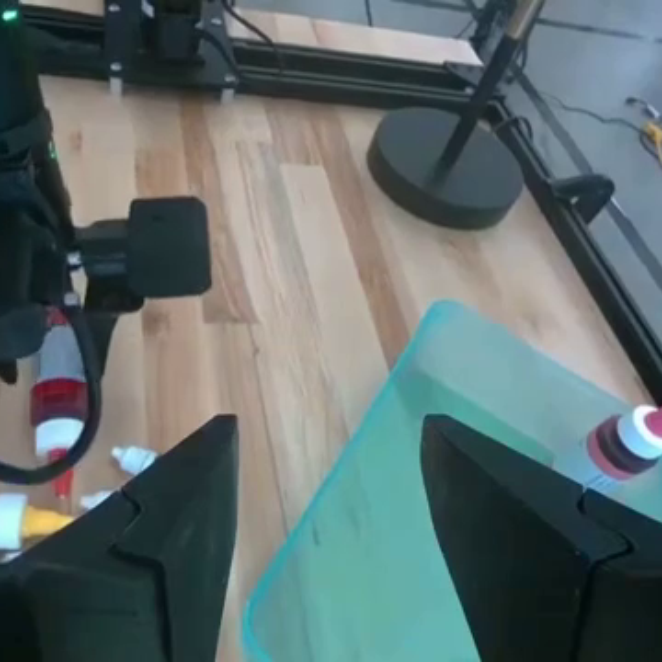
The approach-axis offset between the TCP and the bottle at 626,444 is 19.8 cm.
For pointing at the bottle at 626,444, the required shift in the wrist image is down.
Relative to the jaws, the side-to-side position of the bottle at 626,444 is 18.9 cm to the right.
